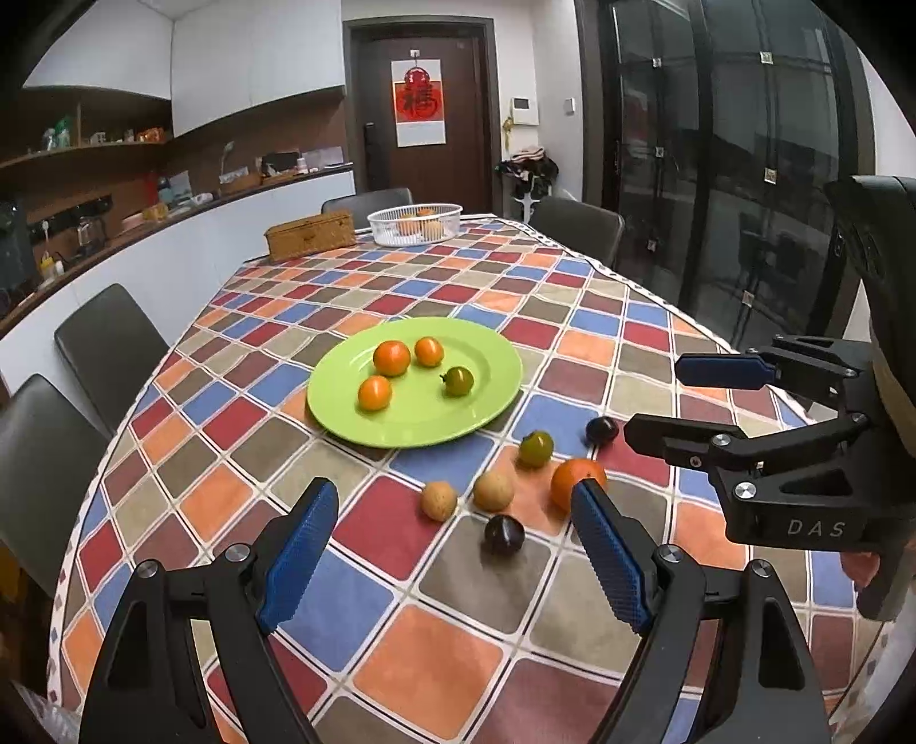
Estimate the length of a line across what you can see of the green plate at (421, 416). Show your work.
Physical size ~ 21.6 cm
Edges: (307, 396), (522, 369)
Size in pixels = sqrt((522 - 307)**2 + (396 - 369)**2) = 217 px
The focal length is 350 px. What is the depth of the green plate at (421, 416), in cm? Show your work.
Distance = focal length * physical size / size in pixels = 350 * 21.6 / 217 = 34.8 cm
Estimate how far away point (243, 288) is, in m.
0.724
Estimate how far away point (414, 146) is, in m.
1.975
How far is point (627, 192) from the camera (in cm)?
154.8
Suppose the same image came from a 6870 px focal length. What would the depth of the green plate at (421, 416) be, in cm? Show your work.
Distance = focal length * physical size / size in pixels = 6870 * 21.6 / 217 = 683.8 cm
